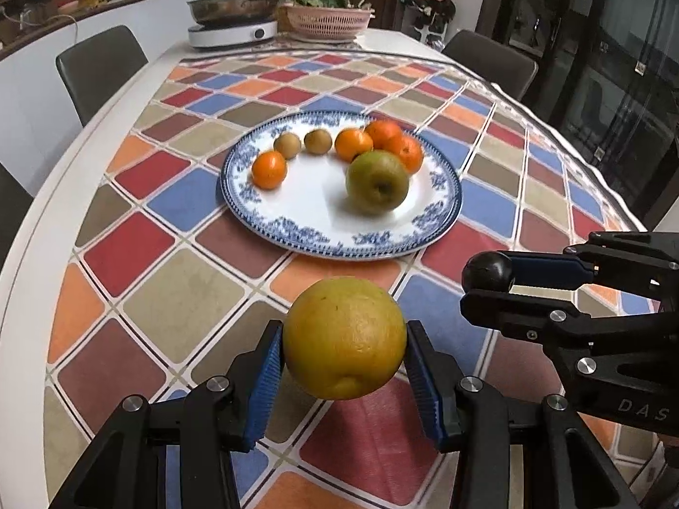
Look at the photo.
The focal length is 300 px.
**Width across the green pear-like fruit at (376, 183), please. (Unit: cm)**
4.9

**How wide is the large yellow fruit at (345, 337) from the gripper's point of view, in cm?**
4.6

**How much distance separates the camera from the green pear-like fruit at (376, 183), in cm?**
21.5

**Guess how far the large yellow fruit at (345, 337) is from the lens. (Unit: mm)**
98

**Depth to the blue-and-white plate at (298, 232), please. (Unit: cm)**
21.1

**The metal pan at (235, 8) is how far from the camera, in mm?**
514

